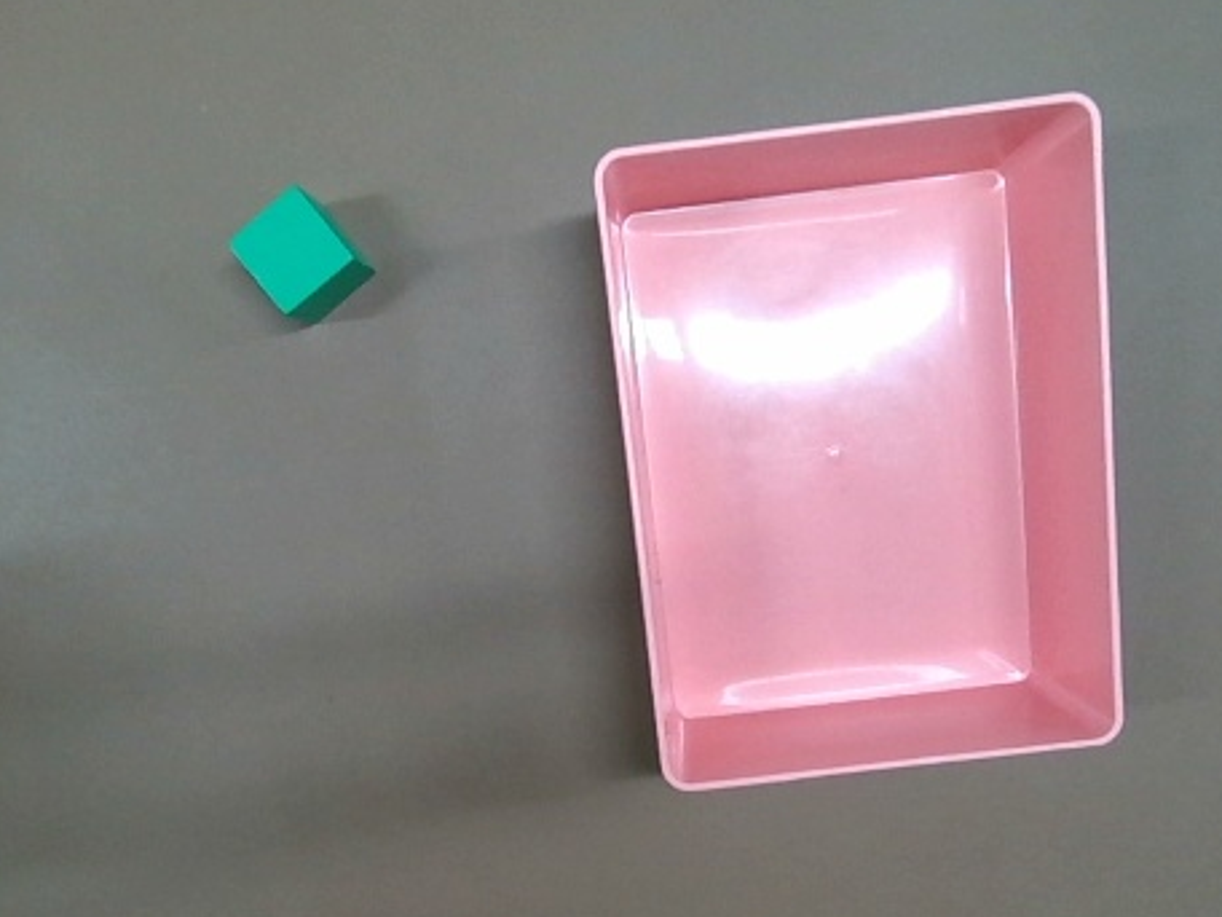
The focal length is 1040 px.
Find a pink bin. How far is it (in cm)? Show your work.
Location: (1078, 424)
Edges: (843, 124), (916, 763)
Size in the image = √((916 − 843)² + (763 − 124)²) = 643 px
True size ≈ 32.7 cm
Distance = focal length × true size ÷ size in the image = 1040 × 32.7 ÷ 643 = 52.9 cm
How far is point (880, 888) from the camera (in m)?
0.662
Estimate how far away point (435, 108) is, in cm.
57.9
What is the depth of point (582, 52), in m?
0.572
